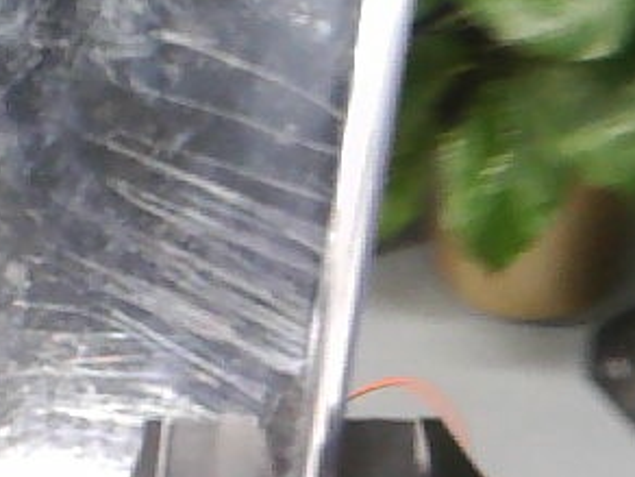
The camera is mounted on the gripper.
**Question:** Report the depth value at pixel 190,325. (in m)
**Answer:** 0.153 meters.

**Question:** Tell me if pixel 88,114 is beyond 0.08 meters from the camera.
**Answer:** Yes.

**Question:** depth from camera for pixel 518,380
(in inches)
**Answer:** 45.9 inches.

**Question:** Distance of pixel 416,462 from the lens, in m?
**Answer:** 0.106 meters.

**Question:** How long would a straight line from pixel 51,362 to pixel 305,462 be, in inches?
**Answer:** 2.5 inches.

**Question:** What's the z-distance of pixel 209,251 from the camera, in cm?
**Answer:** 15.4 centimeters.

